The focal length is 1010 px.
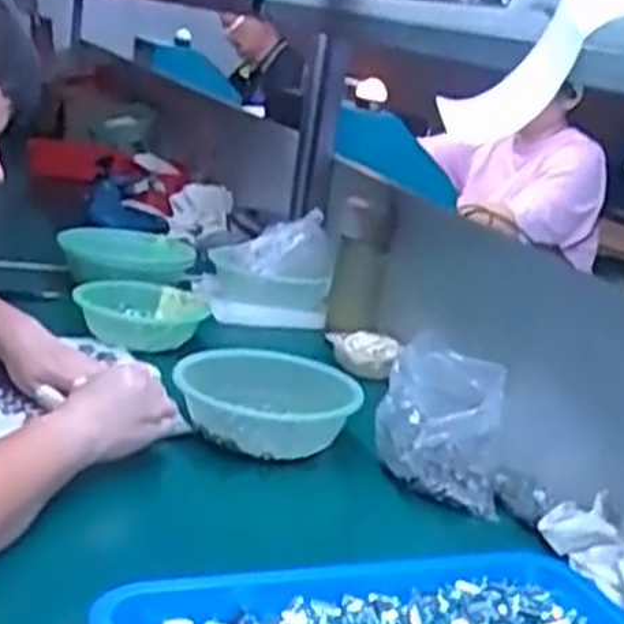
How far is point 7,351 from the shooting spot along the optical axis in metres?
1.051

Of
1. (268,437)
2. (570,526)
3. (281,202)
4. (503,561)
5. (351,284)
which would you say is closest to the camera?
(503,561)

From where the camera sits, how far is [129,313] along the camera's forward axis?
1.271m

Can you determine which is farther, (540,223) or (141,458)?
(540,223)

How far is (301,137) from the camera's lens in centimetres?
172.0

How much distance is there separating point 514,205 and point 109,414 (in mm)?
1522

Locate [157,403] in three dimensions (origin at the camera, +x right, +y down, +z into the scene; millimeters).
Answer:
(-138, 82, 908)

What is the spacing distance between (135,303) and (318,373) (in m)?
0.348

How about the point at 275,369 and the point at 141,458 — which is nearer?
the point at 141,458

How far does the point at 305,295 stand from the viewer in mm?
1428

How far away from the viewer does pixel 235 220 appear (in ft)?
6.340

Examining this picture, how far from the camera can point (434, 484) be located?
0.962 m

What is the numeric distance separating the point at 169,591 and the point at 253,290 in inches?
30.30

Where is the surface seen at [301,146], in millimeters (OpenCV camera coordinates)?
(-18, -280, 1730)

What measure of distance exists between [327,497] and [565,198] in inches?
53.60

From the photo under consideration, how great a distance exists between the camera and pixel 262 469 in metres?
0.981

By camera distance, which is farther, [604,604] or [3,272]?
[3,272]

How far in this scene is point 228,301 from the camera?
140.5cm

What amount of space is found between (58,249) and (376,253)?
46.3 cm

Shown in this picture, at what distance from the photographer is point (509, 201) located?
2.196 m

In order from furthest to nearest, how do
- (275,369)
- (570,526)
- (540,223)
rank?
(540,223), (275,369), (570,526)

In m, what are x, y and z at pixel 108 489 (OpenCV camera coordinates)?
(-0.185, 0.162, 0.924)

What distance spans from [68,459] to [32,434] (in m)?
0.038
